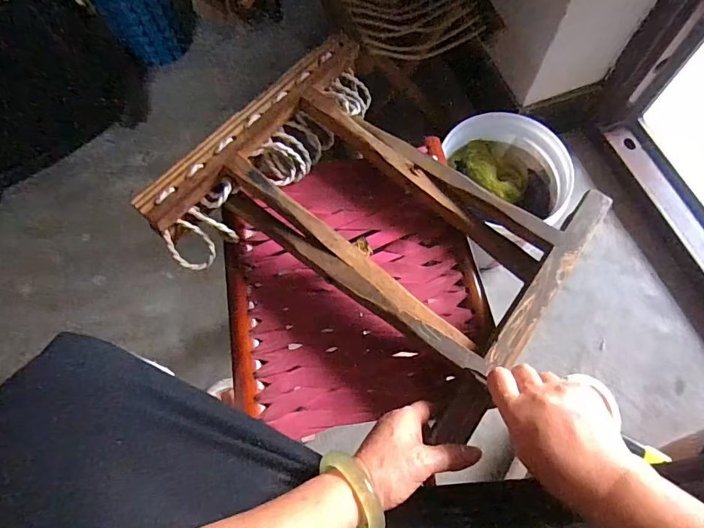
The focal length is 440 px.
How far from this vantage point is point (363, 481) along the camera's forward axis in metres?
0.33

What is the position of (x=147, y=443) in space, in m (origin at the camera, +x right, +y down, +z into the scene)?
(-0.149, 0.131, 0.339)

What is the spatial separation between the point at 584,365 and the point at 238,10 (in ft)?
3.54

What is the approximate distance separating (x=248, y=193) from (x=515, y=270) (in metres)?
0.31

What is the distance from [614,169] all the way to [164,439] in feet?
2.92

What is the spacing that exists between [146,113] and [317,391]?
83.0 cm

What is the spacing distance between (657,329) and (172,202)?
764mm

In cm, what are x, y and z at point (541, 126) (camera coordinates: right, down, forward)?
(30.3, -22.0, 68.7)

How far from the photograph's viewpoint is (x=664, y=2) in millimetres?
681

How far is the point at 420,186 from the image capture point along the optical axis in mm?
490

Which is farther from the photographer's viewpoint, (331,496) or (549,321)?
(549,321)

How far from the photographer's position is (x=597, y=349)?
0.71 meters

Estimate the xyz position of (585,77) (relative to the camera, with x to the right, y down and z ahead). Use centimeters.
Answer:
(45.0, -36.0, 81.9)

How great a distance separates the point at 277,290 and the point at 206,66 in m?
0.81

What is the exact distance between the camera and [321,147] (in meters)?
0.56

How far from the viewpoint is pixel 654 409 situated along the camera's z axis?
66.5 centimetres

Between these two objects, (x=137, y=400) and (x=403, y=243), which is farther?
(x=403, y=243)

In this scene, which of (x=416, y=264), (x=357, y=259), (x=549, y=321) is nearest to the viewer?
(x=357, y=259)

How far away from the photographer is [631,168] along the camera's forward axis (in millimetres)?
812

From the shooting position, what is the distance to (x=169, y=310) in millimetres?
786

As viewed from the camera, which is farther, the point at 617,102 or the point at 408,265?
the point at 617,102

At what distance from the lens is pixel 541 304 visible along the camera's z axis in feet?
1.34

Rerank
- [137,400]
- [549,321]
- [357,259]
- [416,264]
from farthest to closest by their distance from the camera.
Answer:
[549,321], [416,264], [357,259], [137,400]
